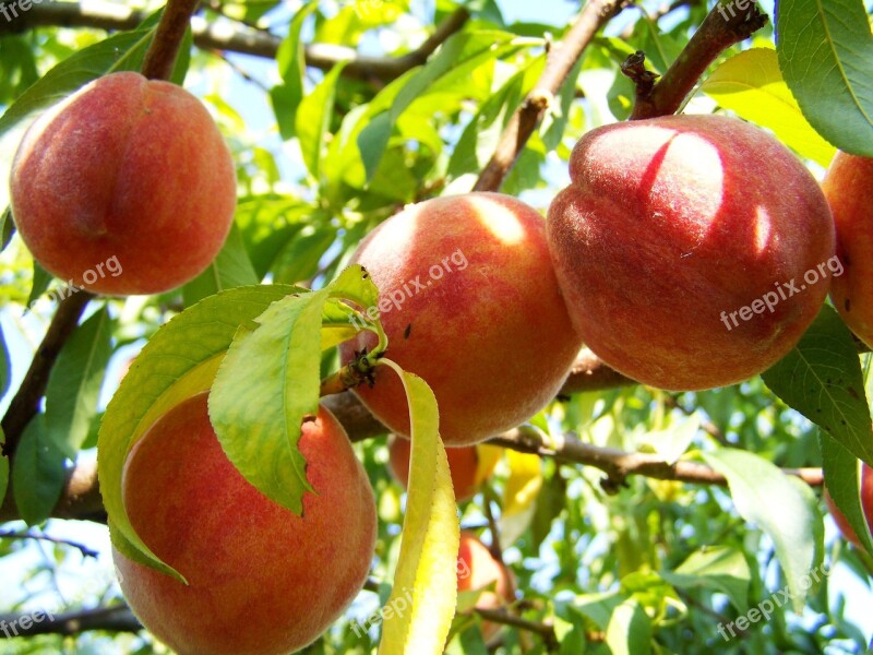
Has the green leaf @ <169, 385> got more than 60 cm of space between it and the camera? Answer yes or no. No.
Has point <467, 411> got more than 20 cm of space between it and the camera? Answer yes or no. Yes.
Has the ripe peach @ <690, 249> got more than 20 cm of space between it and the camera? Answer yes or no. Yes.
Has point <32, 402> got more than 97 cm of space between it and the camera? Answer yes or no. No.
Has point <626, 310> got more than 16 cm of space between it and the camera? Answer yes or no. Yes.
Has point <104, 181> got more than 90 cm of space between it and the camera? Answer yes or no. No.
